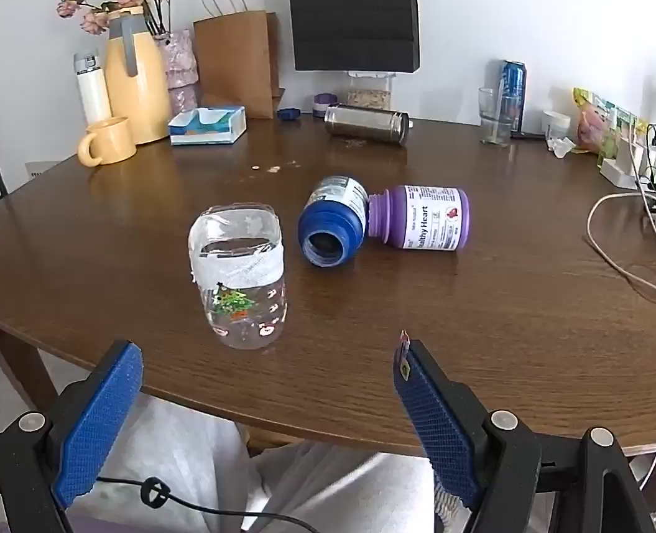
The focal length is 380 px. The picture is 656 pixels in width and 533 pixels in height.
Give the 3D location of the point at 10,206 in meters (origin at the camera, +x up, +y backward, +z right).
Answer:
(0.101, -0.518, -0.577)

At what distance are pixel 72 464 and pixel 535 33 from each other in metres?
1.045

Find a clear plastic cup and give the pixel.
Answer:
(240, 278)

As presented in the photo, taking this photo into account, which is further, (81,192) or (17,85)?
(17,85)

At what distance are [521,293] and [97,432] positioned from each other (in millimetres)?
381

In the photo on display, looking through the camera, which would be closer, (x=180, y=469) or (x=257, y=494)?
(x=180, y=469)

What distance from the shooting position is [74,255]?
40.5 cm

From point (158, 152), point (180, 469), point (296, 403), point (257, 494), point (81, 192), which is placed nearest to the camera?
point (296, 403)

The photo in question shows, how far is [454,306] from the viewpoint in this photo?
34.5 centimetres

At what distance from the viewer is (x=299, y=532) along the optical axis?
0.303 metres

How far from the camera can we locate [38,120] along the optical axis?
1.159m

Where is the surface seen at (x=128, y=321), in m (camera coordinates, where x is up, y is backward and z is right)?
(-0.054, -0.321, -0.184)

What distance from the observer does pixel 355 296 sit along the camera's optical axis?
0.359 meters

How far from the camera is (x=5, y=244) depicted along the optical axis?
16.54 inches

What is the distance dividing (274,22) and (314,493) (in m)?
0.959

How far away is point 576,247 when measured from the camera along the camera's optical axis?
425 millimetres

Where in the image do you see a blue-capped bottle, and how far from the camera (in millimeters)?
(332, 221), 355 millimeters

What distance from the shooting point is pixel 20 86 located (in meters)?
1.071

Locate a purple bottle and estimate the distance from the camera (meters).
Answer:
(423,218), 0.376 meters

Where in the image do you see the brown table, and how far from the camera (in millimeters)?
(492, 333), 317 millimeters

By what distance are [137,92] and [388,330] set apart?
0.724 m
